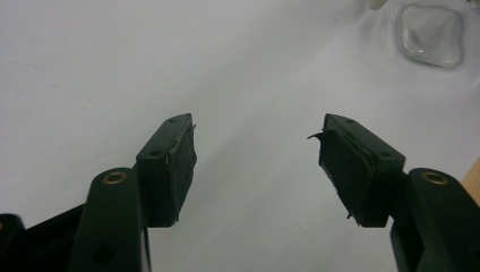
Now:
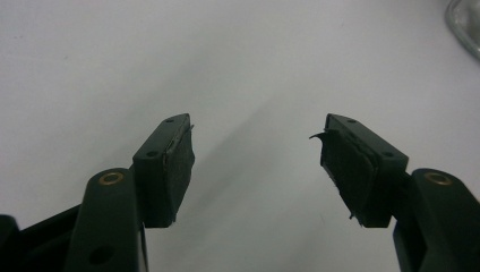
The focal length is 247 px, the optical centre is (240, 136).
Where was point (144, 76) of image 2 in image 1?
[149, 113]
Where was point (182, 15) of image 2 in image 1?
[180, 62]
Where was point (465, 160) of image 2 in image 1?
hidden
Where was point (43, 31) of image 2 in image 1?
[71, 80]
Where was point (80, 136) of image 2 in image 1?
[98, 163]
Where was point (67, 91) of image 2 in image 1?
[88, 127]
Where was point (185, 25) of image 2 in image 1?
[182, 70]
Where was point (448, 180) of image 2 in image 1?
on the gripper
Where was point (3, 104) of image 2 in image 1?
[39, 139]
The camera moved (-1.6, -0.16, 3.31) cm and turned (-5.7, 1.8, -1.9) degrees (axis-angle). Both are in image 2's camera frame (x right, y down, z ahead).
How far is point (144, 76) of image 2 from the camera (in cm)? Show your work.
Same point in image 1: (149, 113)
Lens distortion: small
With the camera's turn undone = (149, 113) rotated by (5.7, -1.8, 1.9) degrees = (140, 84)
Shift in y = 84 - 76 = 8 px, too small to triangulate
Depth ~ 16.6 cm
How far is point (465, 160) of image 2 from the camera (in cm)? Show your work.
Same point in image 1: hidden, so can't triangulate
Depth ~ 18.3 cm
